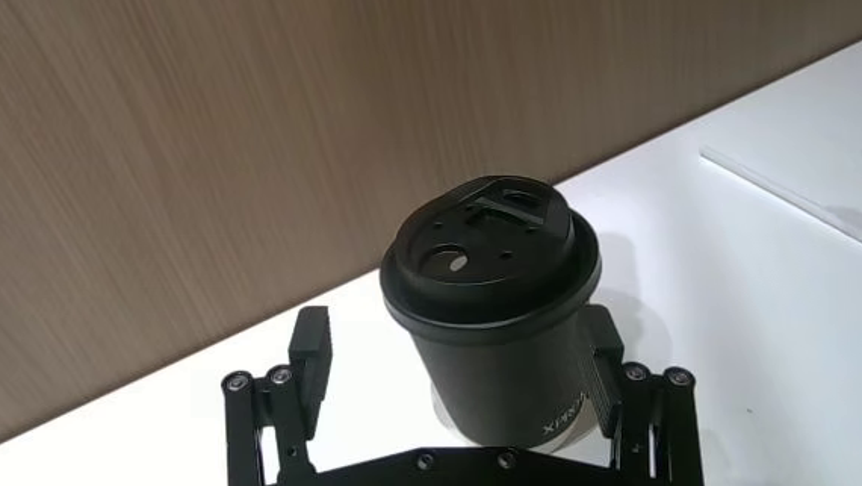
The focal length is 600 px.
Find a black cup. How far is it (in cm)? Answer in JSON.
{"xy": [490, 268], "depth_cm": 20.1}
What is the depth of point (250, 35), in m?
0.326
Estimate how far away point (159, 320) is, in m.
0.367
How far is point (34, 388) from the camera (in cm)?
34.9
